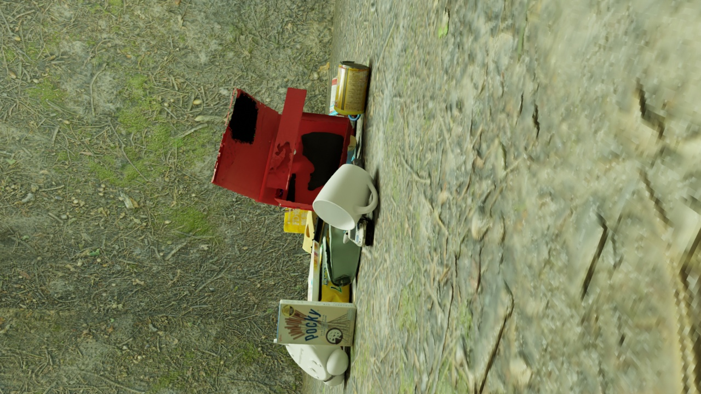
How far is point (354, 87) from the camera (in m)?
1.042
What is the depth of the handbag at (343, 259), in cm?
103.7
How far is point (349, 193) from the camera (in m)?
0.807
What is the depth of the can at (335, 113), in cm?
125.8
